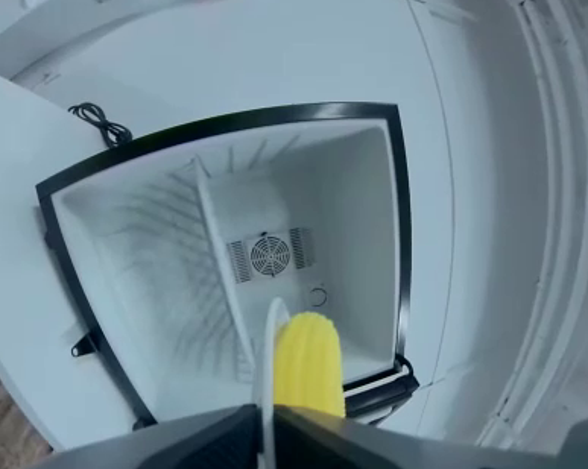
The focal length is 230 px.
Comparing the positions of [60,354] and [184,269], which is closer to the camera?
[60,354]

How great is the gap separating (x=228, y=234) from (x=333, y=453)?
0.429 m

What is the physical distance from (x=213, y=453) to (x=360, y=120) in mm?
328

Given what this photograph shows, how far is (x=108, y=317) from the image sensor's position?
9.07 inches

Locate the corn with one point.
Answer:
[310, 360]

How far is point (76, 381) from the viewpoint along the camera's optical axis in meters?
0.169

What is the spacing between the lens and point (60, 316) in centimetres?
18.8

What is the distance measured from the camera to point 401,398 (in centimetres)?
29.6

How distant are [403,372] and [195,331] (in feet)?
1.409

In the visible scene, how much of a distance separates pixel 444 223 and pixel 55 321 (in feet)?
4.848

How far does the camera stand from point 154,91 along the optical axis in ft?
1.660

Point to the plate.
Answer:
(268, 371)

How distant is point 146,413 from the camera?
24.0 centimetres

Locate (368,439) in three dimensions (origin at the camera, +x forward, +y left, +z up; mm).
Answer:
(56, -28, -67)

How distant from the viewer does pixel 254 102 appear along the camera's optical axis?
0.603m

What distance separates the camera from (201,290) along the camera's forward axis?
1.450 ft

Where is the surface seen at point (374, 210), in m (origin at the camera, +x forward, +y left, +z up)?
(0.337, -0.116, 0.038)

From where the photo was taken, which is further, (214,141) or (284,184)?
(284,184)

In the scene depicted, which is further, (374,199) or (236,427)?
(374,199)
